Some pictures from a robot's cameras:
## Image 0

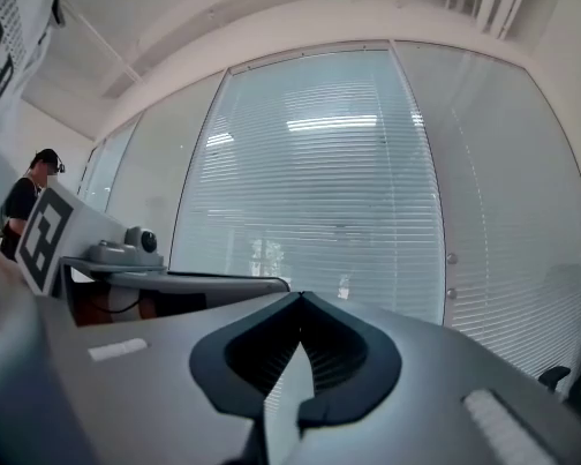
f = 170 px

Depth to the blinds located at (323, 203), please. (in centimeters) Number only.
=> 62.8
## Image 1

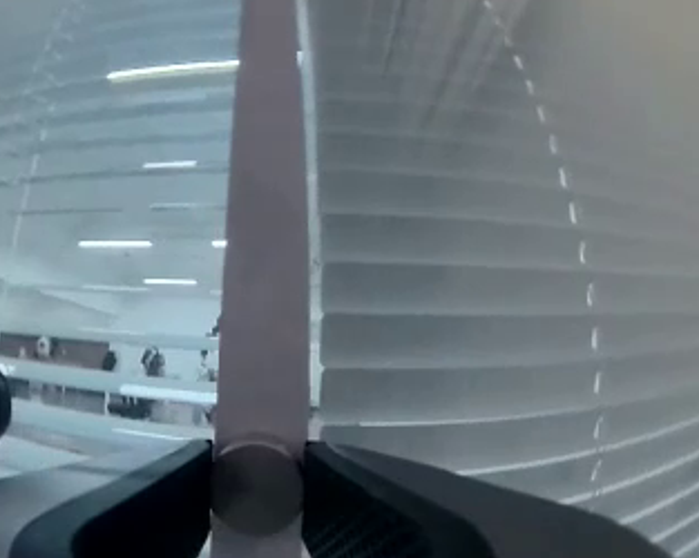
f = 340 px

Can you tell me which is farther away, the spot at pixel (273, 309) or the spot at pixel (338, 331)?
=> spot at pixel (338, 331)
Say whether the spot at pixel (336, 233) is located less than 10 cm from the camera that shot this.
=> No.
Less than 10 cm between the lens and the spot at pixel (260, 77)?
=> No.
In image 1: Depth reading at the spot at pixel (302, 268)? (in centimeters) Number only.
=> 12.6
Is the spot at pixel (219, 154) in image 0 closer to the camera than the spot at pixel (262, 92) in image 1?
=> No.
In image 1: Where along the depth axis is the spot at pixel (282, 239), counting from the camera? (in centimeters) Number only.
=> 12.5
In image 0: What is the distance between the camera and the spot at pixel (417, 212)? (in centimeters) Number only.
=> 52.1
